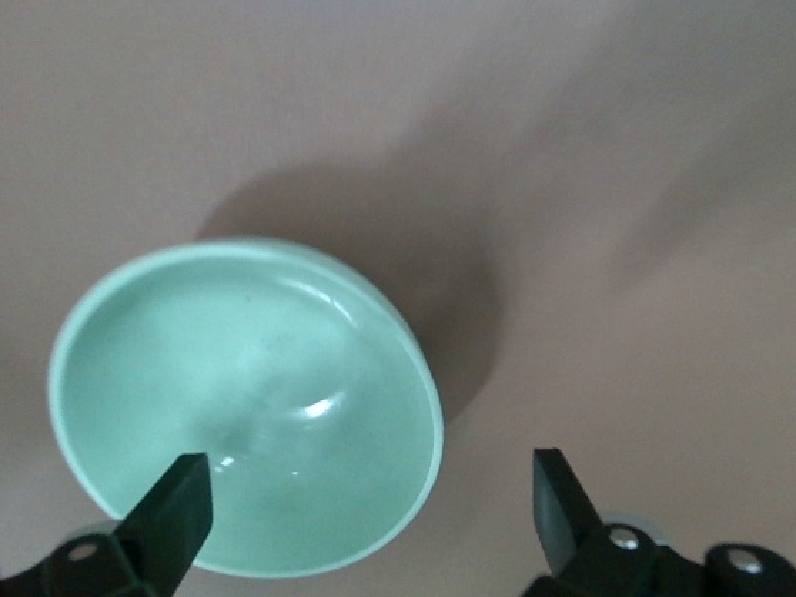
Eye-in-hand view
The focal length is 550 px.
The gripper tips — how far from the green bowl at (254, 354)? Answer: ~8.0 cm
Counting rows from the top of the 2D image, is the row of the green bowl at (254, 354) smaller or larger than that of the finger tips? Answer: smaller
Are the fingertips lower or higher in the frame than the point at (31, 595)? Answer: higher
